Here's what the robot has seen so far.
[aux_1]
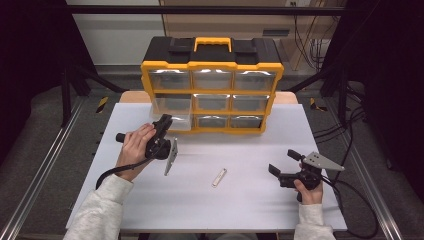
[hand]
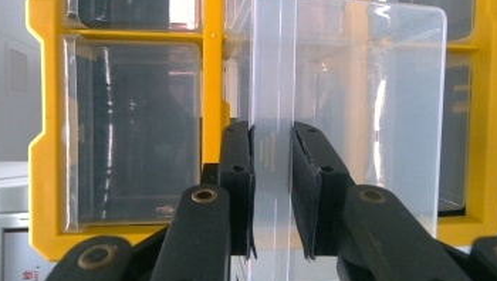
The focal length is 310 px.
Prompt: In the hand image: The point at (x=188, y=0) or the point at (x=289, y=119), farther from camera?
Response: the point at (x=188, y=0)

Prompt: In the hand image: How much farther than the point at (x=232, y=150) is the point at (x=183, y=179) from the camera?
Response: 0.109 meters

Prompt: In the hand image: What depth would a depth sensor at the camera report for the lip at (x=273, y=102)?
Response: 0.088 meters

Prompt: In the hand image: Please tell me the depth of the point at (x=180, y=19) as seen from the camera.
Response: 0.189 meters

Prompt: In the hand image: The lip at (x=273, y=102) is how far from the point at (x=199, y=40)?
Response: 0.120 meters

